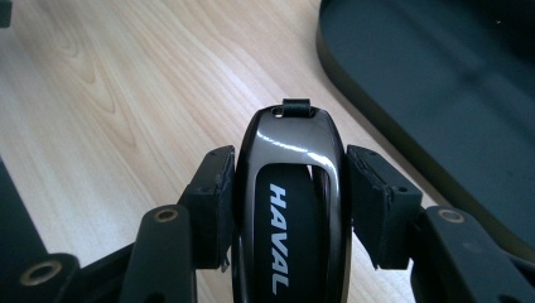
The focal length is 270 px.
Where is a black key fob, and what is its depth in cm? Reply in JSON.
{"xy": [292, 236], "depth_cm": 8.3}
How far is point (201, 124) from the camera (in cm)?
23.4
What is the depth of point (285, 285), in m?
0.08
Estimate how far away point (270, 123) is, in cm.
9.6
